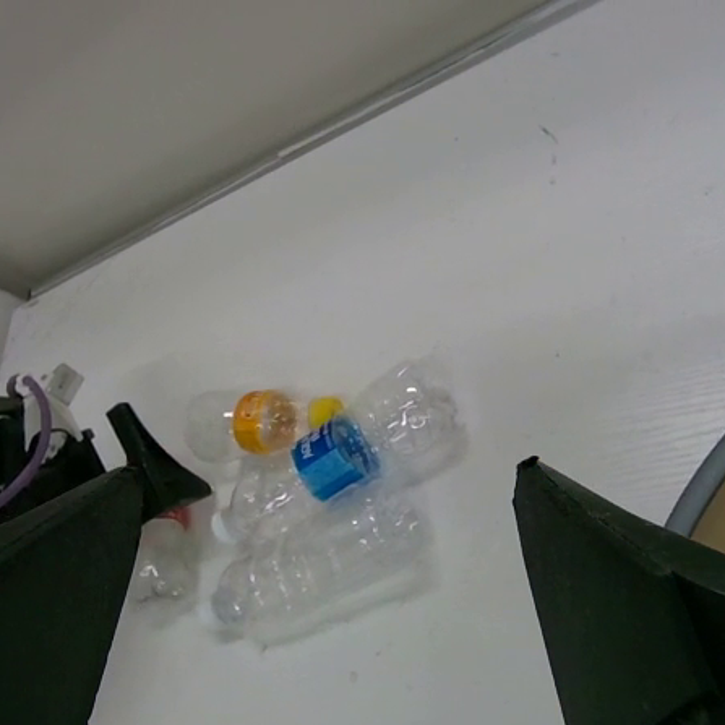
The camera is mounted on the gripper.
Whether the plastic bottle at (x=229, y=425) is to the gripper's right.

no

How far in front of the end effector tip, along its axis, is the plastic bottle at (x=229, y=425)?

0.27 m more.

